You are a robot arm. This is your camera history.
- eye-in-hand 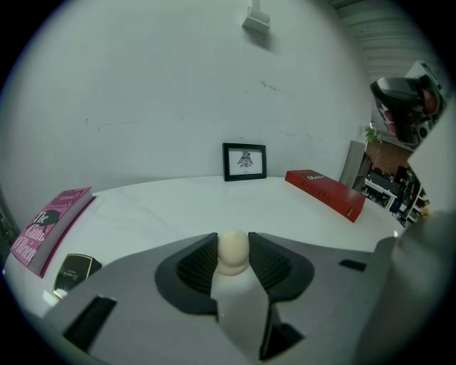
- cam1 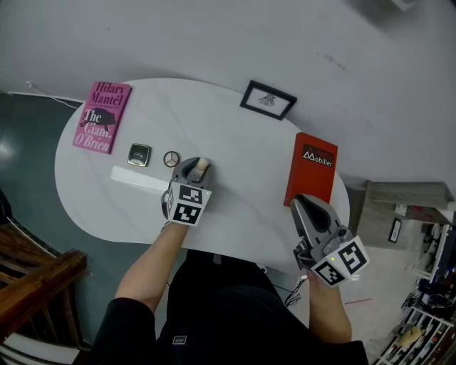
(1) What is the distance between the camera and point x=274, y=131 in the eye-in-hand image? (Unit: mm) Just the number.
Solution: 348
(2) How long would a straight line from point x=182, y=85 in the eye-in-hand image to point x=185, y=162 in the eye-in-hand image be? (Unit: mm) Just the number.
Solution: 219
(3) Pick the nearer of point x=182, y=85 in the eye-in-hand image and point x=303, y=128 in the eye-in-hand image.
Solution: point x=182, y=85 in the eye-in-hand image
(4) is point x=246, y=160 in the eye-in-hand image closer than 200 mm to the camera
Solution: Nope.
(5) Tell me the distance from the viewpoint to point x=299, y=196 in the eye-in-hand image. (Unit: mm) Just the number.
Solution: 267
